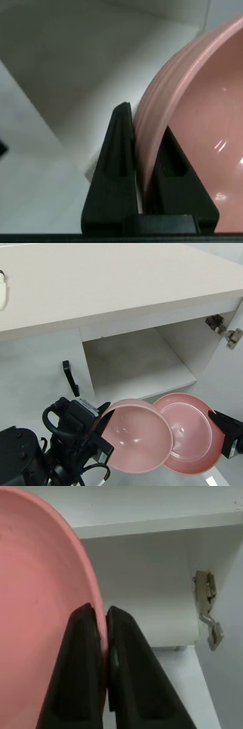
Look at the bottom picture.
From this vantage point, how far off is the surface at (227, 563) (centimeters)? 38.8 centimeters.
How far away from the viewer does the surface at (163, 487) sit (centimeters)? 30.5 centimeters.
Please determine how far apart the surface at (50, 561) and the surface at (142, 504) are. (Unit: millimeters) 171 millimeters.
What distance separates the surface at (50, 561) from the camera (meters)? 0.149 meters.
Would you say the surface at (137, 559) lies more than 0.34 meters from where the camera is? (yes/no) Yes.
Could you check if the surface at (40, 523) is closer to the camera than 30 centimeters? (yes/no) Yes.
